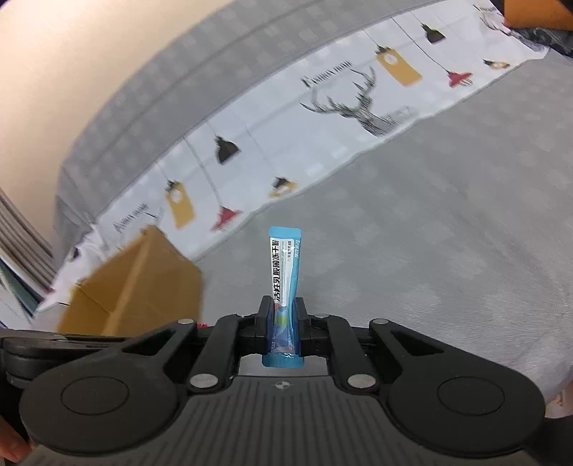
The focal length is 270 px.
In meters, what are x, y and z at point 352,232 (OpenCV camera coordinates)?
(0.084, -0.012, 0.326)

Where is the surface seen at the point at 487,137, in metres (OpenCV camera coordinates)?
(0.295, -0.152, 0.283)

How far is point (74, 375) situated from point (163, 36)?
0.832 metres

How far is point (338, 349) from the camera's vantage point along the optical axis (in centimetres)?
7.2

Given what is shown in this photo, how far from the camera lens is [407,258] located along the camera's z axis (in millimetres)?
253

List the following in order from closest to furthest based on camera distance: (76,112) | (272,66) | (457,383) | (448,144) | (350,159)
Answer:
(457,383)
(448,144)
(350,159)
(272,66)
(76,112)

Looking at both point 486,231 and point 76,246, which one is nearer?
point 486,231

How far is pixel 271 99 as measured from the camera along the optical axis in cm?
52.7

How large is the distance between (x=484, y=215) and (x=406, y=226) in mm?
92

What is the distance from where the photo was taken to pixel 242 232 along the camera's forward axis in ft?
1.540

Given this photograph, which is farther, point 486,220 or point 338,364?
point 486,220

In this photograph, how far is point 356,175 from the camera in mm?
402

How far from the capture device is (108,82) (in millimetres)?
574

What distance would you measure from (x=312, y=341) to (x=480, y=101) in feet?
1.702

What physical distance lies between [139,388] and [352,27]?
710 millimetres

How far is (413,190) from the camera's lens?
310 millimetres

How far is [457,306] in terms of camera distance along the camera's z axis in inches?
7.42

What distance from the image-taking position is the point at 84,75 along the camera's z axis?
541 mm

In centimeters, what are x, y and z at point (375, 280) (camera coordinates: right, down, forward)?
(9.2, 3.9, 25.9)

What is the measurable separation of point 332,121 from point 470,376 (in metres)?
0.542

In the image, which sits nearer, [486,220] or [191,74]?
[486,220]

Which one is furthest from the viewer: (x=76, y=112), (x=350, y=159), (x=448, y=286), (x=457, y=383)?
(x=76, y=112)

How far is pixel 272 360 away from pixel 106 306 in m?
0.532
